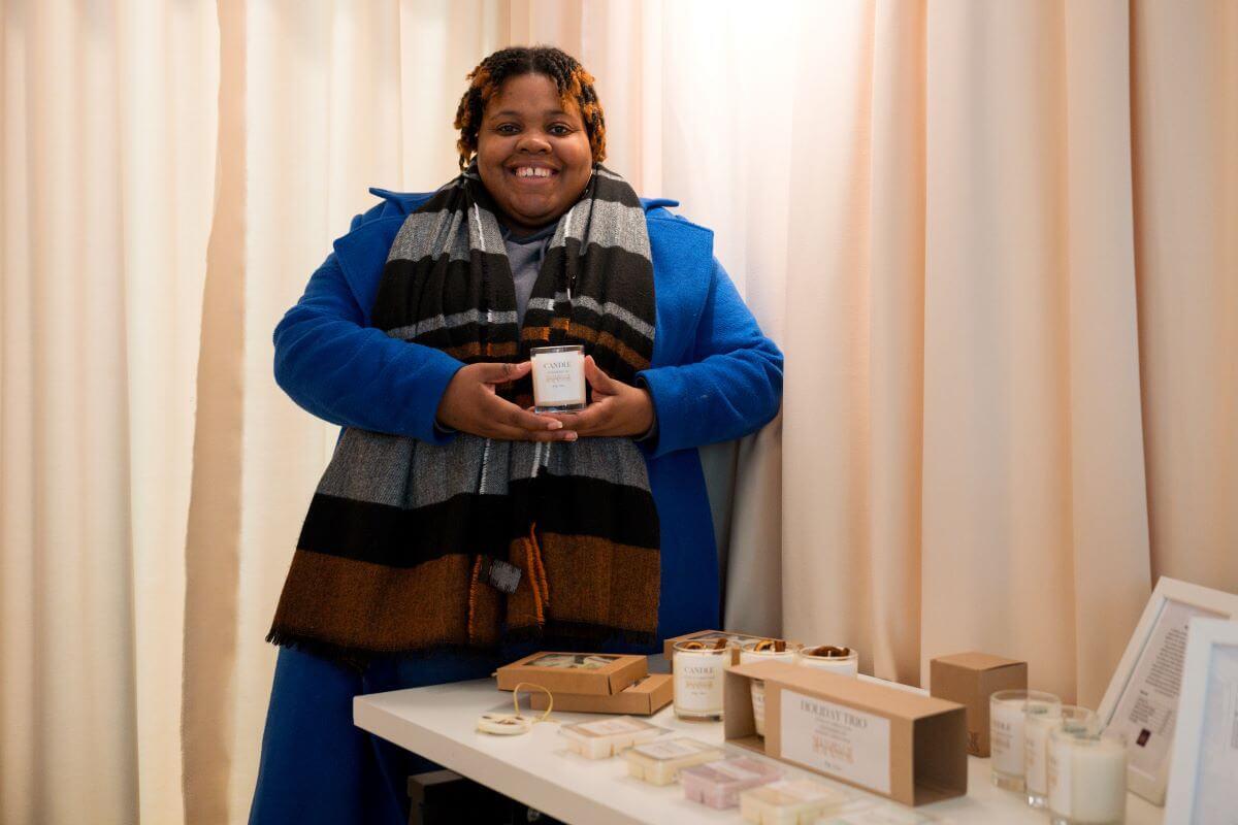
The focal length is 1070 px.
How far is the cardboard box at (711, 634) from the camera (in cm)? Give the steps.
Edge pixels: (663, 644), (760, 639)
Actual span ≈ 12.9 cm
Span in pixels = √((760 - 663)² + (644 - 639)²) = 97 px
Depth = focal length × actual span / span in pixels = 1070 × 12.9 / 97 = 142.3 cm
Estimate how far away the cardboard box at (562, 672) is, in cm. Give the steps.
Edge pixels: (496, 671), (646, 676)
Actual span ≈ 18.3 cm
Span in pixels = √((646 - 496)² + (676 - 671)²) = 150 px
Depth = focal length × actual span / span in pixels = 1070 × 18.3 / 150 = 130.5 cm
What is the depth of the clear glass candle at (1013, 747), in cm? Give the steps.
Edge pixels: (1040, 691), (999, 787)
Actual span ≈ 9.9 cm
Span in pixels = √((1040 - 999)² + (787 - 691)²) = 104 px
Depth = focal length × actual span / span in pixels = 1070 × 9.9 / 104 = 101.9 cm
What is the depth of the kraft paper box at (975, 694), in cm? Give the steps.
Edge pixels: (978, 652), (978, 757)
Actual span ≈ 11.1 cm
Span in pixels = 757 - 652 = 105 px
Depth = focal length × actual span / span in pixels = 1070 × 11.1 / 105 = 113.1 cm
